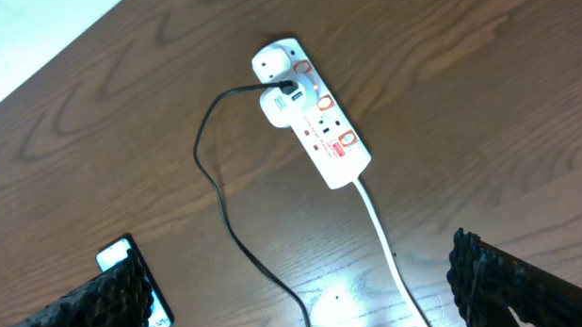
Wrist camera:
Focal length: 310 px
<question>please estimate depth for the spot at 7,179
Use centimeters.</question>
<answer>Approximately 52.8 centimeters</answer>
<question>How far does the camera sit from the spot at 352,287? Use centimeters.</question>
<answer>Approximately 41.7 centimeters</answer>
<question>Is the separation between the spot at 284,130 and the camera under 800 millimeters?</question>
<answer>Yep</answer>
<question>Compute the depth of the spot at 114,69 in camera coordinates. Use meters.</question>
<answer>Approximately 0.473 meters</answer>
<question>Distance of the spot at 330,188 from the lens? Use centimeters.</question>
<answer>Approximately 41.6 centimeters</answer>
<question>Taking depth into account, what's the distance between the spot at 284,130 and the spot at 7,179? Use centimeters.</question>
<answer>Approximately 50.7 centimeters</answer>
